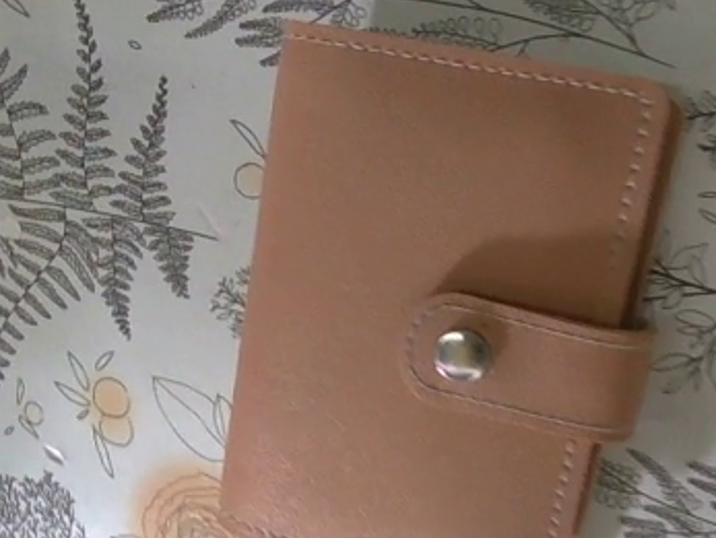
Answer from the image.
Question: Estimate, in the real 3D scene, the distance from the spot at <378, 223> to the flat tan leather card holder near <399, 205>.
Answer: 5 mm

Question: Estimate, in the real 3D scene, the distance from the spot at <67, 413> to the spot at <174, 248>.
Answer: 55 mm

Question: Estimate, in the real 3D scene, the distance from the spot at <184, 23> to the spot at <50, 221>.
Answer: 59 mm

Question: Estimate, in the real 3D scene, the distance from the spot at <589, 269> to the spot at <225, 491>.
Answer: 88 mm

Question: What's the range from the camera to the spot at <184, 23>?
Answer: 182 mm

